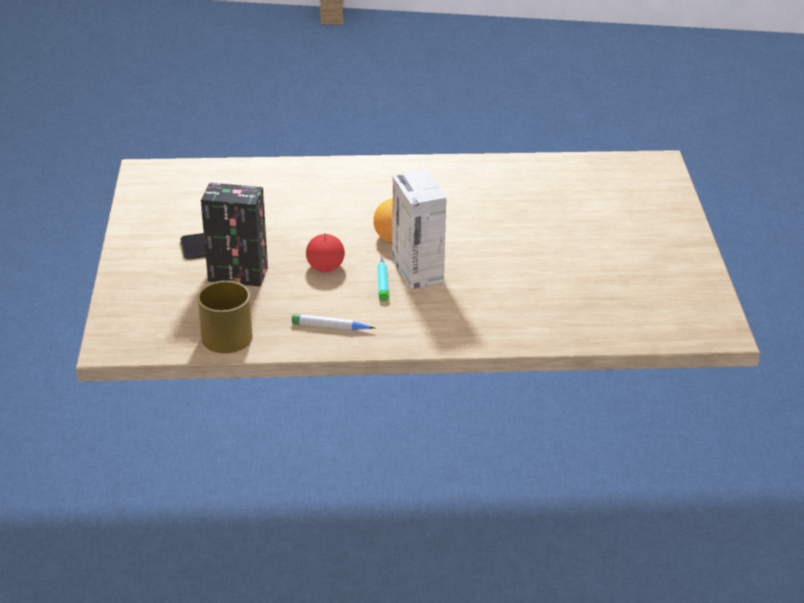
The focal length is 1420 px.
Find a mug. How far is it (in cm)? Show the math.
Location: (225, 316)
Edges: (222, 282), (229, 352)
Size in the image = sqrt((229 - 222)**2 + (352 - 282)**2) = 70 px
Physical size ~ 11.5 cm
Distance from the camera = focal length * physical size / size in the image = 1420 * 11.5 / 70 = 233.3 cm
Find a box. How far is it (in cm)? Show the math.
Location: (419, 229)
Edges: (417, 287), (420, 171)
Size in the image = sqrt((420 - 417)**2 + (287 - 171)**2) = 116 px
Physical size ~ 19.4 cm
Distance from the camera = focal length * physical size / size in the image = 1420 * 19.4 / 116 = 237.5 cm
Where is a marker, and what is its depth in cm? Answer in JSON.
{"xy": [383, 280], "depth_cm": 237.3}
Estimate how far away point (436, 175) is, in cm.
267.8
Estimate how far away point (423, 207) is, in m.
2.294
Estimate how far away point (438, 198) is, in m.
2.295
